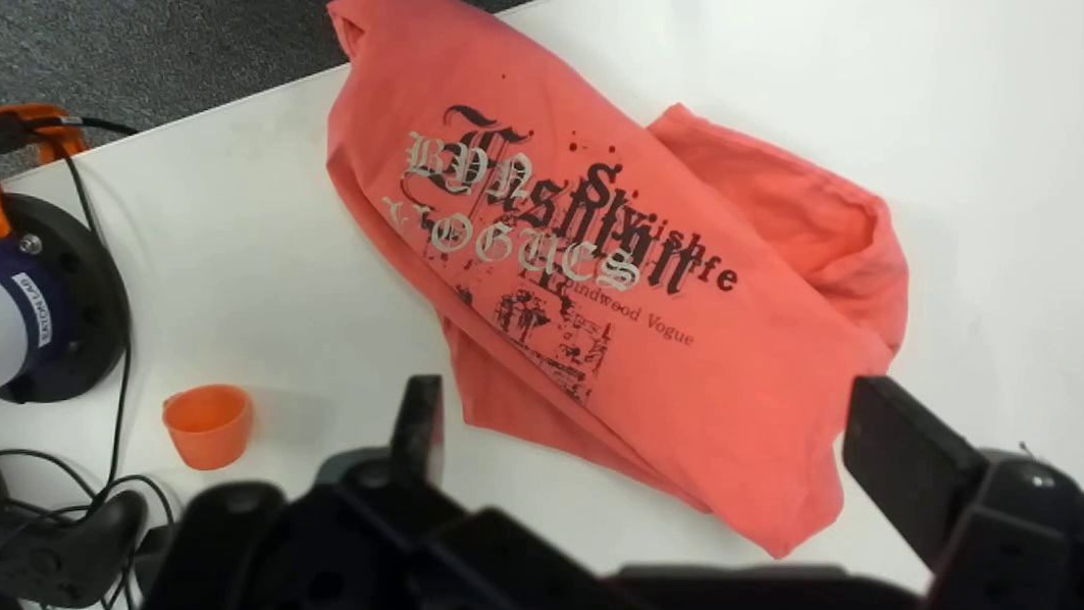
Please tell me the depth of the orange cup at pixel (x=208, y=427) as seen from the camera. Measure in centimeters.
Approximately 54.0 centimeters
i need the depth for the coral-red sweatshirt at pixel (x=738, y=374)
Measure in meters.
Approximately 0.458 meters
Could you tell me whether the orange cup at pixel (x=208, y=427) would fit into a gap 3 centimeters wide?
No
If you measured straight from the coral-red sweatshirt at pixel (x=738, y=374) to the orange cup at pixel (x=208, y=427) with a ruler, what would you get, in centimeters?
Approximately 36.8 centimeters
